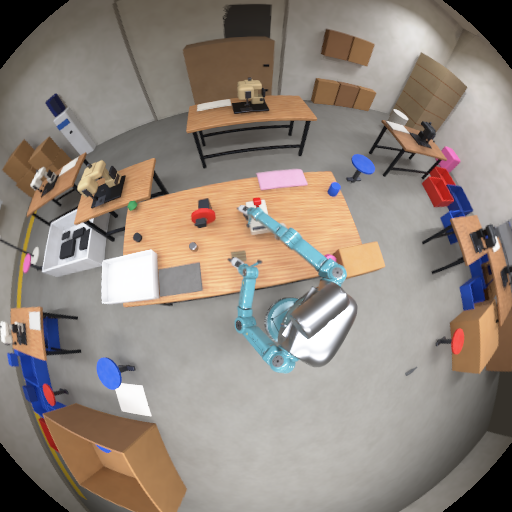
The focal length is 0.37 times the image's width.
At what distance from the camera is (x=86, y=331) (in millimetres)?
1764

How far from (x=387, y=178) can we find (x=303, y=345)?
3.235 meters

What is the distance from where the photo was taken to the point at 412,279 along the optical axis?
79.26 inches

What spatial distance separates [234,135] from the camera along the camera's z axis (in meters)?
2.749

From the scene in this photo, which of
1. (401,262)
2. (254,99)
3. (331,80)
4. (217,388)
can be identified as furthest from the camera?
(331,80)

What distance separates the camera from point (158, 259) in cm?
127.9

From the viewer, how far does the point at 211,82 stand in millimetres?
2107

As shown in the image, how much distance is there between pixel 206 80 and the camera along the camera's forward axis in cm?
204.9

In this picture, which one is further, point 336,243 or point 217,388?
point 217,388

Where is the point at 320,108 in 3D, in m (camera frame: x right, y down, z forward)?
(1.415, -3.235, 3.142)

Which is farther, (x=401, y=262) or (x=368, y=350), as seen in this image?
(x=401, y=262)

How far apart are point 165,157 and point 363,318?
12.080ft

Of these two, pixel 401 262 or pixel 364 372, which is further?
pixel 401 262

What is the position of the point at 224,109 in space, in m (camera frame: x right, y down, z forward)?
(-0.399, -1.856, 1.899)

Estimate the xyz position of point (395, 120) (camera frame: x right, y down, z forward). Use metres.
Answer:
(3.025, -2.938, 2.596)

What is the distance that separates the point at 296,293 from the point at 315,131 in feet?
9.376

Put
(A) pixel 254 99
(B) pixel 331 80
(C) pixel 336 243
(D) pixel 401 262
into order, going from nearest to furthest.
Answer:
1. (C) pixel 336 243
2. (A) pixel 254 99
3. (D) pixel 401 262
4. (B) pixel 331 80

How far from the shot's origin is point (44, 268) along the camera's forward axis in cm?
169.4

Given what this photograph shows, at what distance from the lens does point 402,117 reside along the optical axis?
2430mm

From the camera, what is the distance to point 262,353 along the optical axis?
798mm

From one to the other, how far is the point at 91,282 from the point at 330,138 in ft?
14.729

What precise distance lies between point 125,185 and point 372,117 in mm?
5274

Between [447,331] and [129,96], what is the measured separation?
23.261ft
